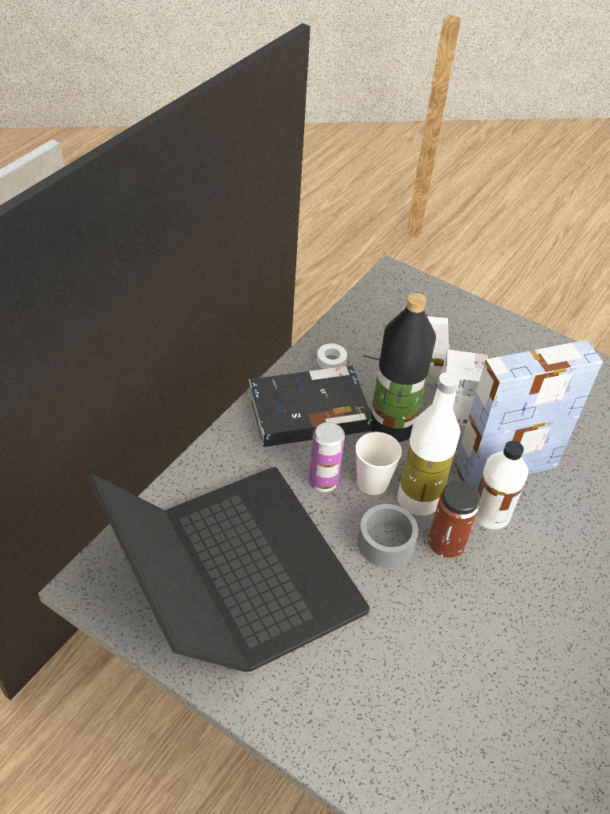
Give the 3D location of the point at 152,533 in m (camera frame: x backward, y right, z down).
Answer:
(-1.347, -0.235, 0.196)

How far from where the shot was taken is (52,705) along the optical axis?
6.479ft

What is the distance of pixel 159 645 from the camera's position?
1320mm

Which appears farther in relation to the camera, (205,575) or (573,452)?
(573,452)

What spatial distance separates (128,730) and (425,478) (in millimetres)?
993

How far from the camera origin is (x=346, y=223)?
326.0 centimetres

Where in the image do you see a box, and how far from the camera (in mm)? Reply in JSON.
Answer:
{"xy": [527, 406], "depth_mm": 1421}

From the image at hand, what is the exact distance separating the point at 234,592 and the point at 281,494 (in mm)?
208

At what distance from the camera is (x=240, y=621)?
52.75 inches

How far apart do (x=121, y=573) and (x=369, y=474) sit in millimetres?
440

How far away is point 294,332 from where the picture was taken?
2.845 m

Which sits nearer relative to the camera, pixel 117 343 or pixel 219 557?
pixel 219 557

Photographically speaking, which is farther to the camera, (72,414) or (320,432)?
(72,414)

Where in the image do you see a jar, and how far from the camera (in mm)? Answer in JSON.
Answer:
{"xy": [453, 519], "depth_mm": 1367}

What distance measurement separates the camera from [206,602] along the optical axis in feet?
4.366

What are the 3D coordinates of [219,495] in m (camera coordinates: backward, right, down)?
(-1.498, -0.147, 0.152)

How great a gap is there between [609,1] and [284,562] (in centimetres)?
307.6

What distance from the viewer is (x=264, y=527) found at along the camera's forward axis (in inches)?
57.44

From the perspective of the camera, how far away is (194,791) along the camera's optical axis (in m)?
1.867
